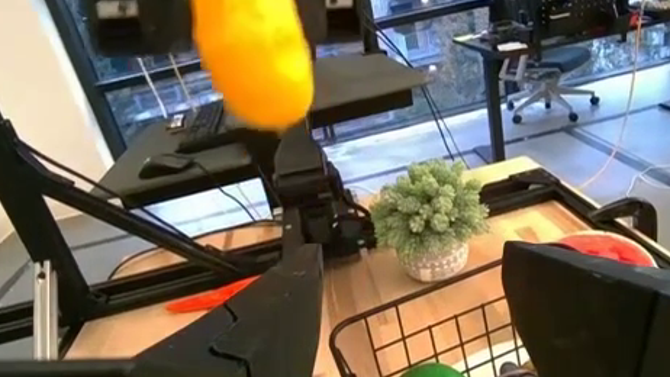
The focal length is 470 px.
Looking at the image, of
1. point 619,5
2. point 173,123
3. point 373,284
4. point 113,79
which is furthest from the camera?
point 113,79

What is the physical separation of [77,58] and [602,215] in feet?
12.142

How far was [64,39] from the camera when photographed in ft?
11.091

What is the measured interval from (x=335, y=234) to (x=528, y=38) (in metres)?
2.082

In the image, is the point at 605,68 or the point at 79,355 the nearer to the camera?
the point at 79,355

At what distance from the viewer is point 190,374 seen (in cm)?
4.5

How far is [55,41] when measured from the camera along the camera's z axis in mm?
3350

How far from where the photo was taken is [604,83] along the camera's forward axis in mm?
3777

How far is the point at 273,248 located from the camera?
0.730 m

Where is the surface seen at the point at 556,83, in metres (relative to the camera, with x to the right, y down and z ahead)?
(1.705, -0.809, 3.464)

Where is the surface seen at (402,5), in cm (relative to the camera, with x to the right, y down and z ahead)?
(51.5, -138.7, 348.5)

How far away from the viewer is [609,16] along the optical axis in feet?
7.240

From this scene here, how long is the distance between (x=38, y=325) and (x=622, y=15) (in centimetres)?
262.1

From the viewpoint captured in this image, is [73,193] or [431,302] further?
[73,193]

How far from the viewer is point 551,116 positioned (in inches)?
140.28

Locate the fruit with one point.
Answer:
[248, 21]

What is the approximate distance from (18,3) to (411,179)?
3597 mm

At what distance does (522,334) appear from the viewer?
0.306ft
